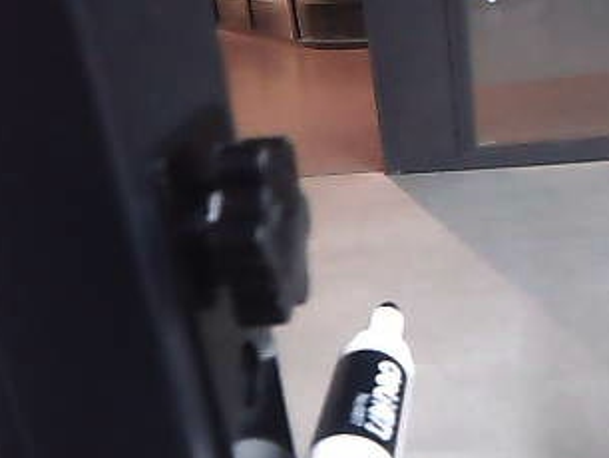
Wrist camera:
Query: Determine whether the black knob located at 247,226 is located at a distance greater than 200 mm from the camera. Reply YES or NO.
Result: NO
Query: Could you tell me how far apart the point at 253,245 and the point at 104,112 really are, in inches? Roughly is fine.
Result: 1
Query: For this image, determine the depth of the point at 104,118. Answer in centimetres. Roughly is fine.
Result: 10
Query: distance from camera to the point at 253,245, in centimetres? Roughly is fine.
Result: 11
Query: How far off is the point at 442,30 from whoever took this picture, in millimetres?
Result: 2726
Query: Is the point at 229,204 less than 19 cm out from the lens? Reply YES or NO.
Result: YES
